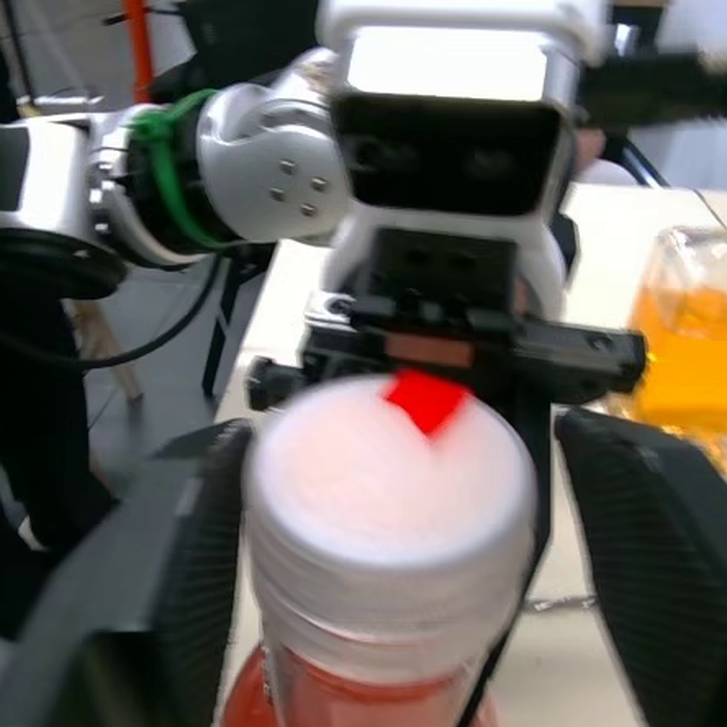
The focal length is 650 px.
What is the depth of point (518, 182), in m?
0.124
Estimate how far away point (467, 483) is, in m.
0.077
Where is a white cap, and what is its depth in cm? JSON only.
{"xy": [393, 532], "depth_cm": 7.2}
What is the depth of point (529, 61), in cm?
10.1
